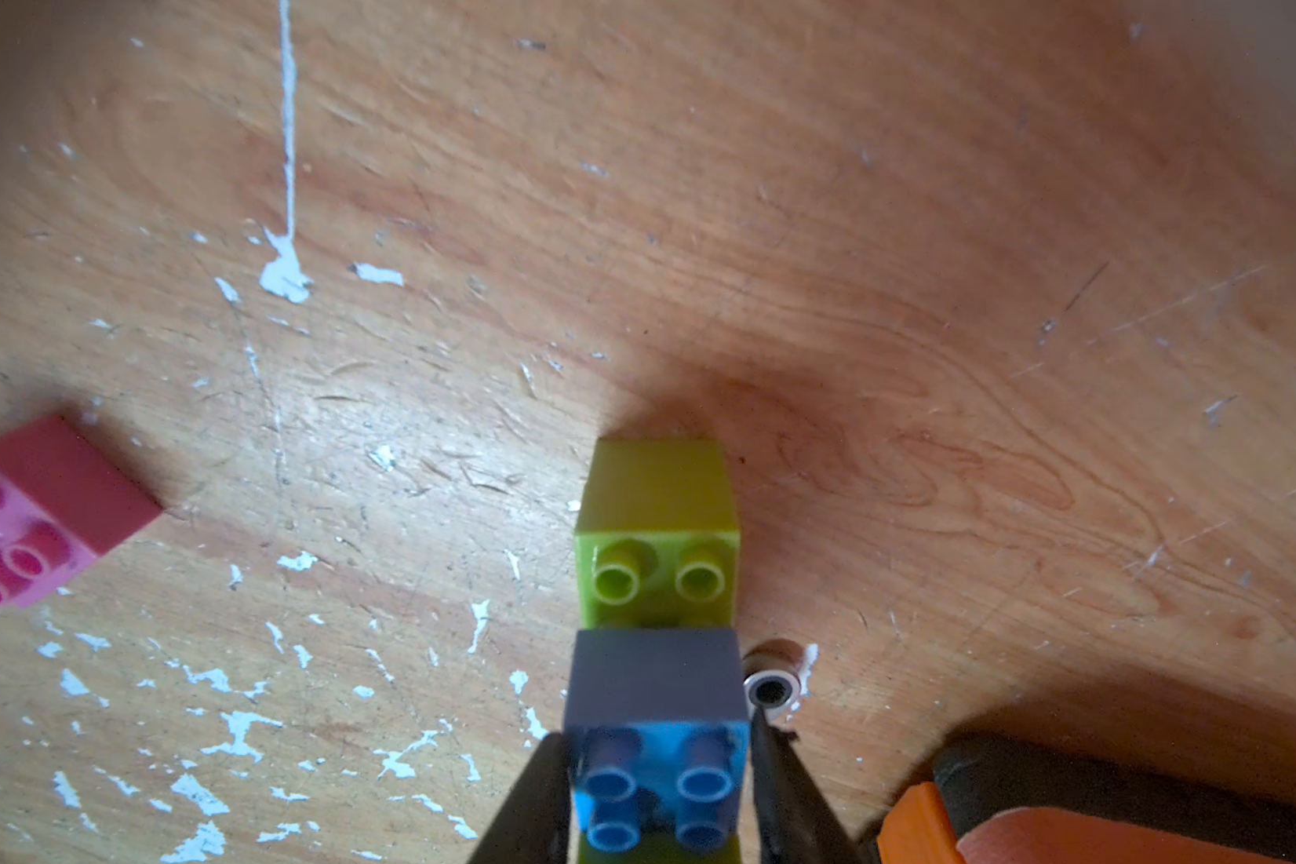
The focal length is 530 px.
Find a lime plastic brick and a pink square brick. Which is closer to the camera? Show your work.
Lime plastic brick: at (655, 531), depth: about 9.8 cm
Pink square brick: at (53, 531), depth: about 12.3 cm
Compare the depths: 9.8 < 12.3
Closer to the camera: lime plastic brick
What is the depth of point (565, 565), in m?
0.151
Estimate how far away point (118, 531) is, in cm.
13.2
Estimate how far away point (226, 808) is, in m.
0.201
